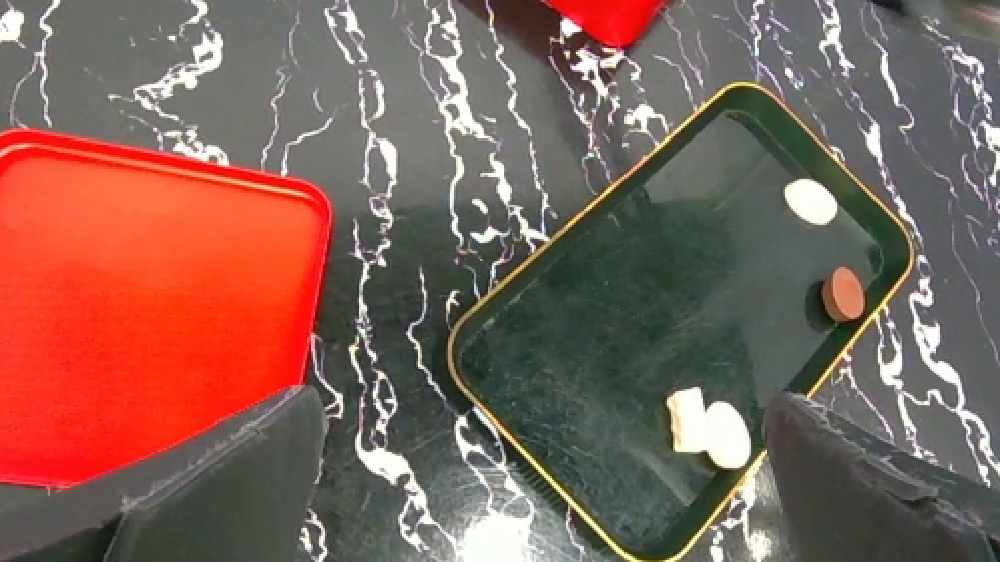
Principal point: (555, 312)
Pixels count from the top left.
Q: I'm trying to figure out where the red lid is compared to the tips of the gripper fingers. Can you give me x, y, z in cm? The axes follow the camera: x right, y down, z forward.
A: [-23.1, -2.8, 26.8]
